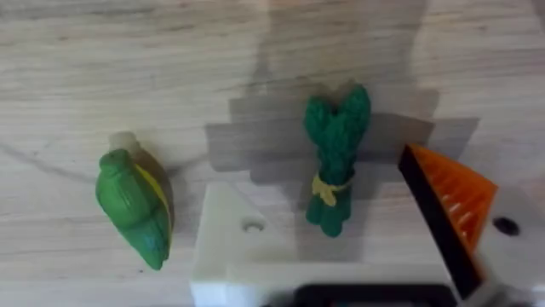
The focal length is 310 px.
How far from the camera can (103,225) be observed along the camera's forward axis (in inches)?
8.28

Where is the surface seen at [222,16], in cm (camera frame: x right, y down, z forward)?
(-2.0, -5.8, 12.8)

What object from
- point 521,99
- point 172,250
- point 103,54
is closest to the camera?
point 103,54

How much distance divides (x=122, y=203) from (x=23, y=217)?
0.097m

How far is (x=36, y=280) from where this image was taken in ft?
0.791

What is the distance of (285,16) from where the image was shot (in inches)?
5.10

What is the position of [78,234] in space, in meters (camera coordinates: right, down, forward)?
(-0.132, 0.054, 0.214)

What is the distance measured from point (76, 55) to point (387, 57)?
138mm

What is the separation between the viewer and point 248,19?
0.129 meters

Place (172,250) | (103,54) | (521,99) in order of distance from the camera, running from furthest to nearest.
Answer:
(172,250), (521,99), (103,54)

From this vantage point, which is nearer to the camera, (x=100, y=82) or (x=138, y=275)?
(x=100, y=82)

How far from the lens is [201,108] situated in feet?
0.505

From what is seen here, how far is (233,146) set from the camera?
0.169m

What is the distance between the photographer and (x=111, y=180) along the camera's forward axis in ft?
0.496

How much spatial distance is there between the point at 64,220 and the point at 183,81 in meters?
0.136

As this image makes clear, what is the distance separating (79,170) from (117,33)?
0.087 m

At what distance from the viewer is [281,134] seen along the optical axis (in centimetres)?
16.5

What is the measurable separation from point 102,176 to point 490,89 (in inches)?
7.74

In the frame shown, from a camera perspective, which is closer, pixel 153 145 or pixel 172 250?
pixel 153 145

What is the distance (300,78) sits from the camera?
14.5 centimetres

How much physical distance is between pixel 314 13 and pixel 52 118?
13.5cm

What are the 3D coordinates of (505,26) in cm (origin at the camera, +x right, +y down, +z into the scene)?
(10.3, -5.7, 13.6)

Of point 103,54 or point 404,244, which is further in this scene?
point 404,244
